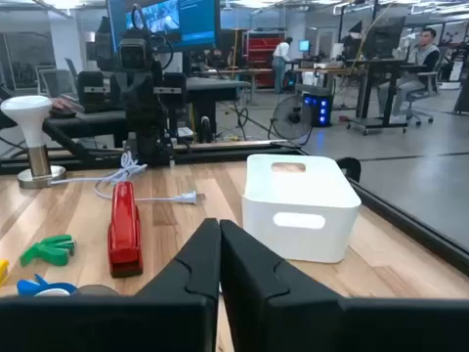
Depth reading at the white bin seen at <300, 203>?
37.7 centimetres

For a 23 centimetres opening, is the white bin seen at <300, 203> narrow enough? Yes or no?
yes

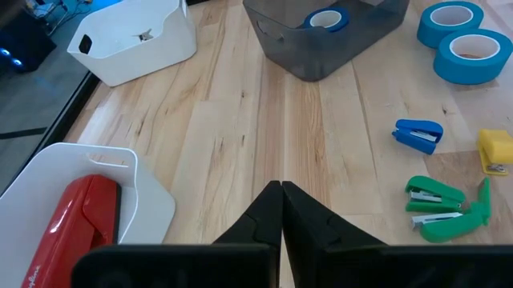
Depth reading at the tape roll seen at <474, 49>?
27.5 centimetres

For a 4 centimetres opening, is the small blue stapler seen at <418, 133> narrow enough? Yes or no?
yes

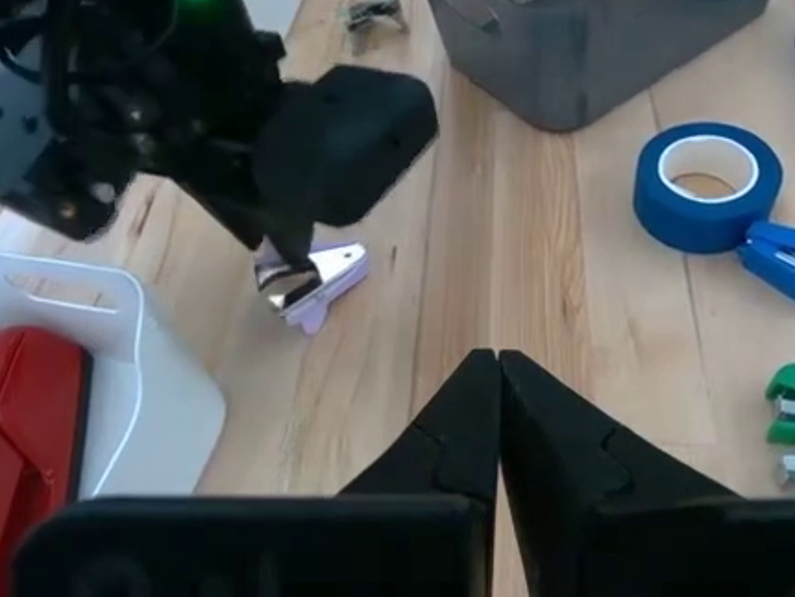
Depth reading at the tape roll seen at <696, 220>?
25.9 centimetres

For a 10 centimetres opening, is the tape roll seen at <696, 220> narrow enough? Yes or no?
yes

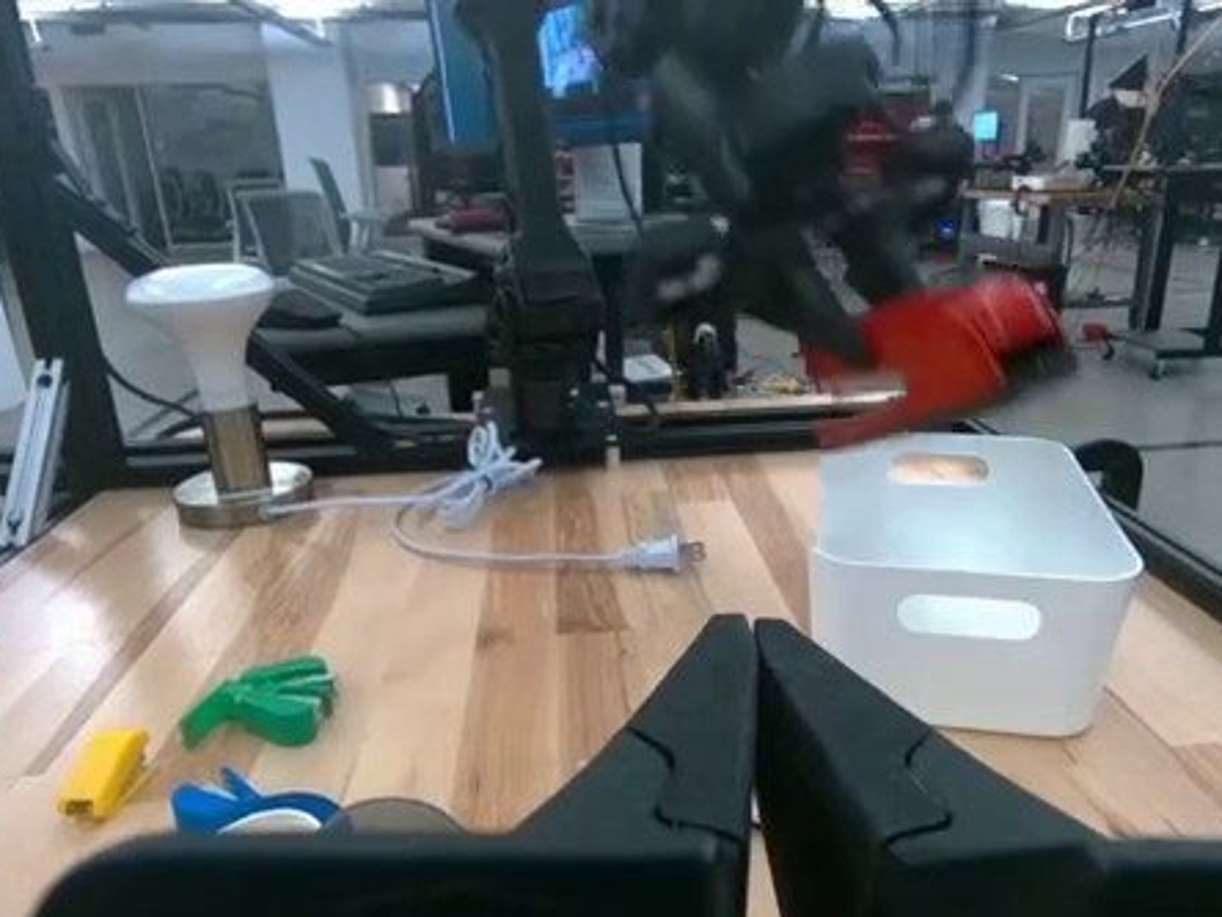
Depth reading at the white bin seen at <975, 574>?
37.4 centimetres

